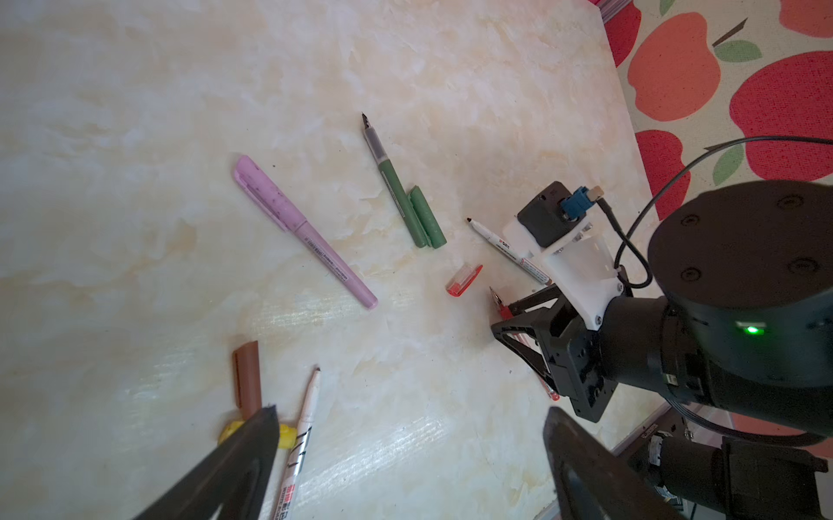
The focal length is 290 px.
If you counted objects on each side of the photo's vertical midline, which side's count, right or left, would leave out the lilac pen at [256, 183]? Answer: right
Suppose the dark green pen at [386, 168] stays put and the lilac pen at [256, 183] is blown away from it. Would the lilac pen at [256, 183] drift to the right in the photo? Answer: no
